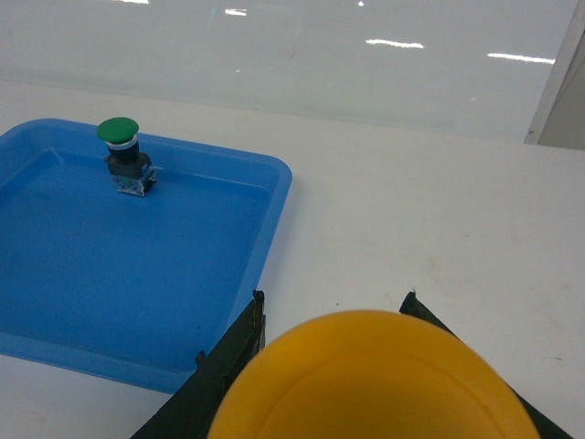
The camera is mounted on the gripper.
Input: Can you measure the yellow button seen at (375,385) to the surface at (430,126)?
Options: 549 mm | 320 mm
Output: 549 mm
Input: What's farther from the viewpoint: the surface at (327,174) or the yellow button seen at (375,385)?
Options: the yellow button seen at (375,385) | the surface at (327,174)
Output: the surface at (327,174)
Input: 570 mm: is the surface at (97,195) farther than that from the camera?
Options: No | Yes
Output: No
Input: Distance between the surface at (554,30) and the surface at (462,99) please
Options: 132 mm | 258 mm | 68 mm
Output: 132 mm
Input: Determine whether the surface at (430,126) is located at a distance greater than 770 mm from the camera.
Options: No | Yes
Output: No
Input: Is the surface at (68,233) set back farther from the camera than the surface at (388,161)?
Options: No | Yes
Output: No
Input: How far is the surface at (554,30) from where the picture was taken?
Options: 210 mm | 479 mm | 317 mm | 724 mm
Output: 479 mm
